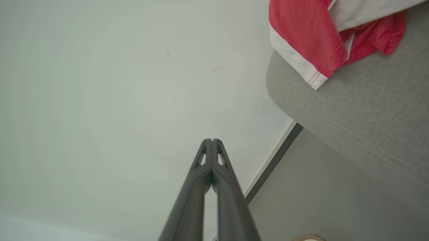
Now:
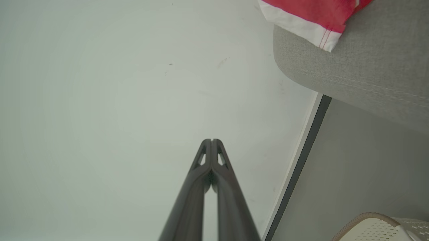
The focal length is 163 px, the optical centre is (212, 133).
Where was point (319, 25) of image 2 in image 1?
[313, 66]
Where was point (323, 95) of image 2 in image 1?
[297, 123]
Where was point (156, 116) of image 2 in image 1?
[137, 100]
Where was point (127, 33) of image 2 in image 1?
[131, 9]
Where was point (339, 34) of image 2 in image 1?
[326, 78]
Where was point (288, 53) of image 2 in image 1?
[279, 79]
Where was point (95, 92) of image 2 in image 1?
[77, 57]
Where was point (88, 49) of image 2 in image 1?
[84, 10]
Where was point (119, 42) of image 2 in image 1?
[120, 15]
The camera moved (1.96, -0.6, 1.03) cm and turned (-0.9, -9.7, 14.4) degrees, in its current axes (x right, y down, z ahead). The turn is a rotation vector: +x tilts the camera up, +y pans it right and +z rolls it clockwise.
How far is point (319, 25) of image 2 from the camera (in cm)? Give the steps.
In image 1: (313, 66)
Lens distortion: too large to triangulate
Depth ≈ 17.7 cm
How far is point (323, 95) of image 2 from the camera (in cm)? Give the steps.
In image 1: (297, 123)
Lens distortion: small
With the camera's turn undone = (297, 123) rotated by (0.9, 9.7, -14.4) degrees = (329, 92)
Disparity in x = 329 - 323 = 6 px, too small to triangulate
Depth ≈ 58.5 cm
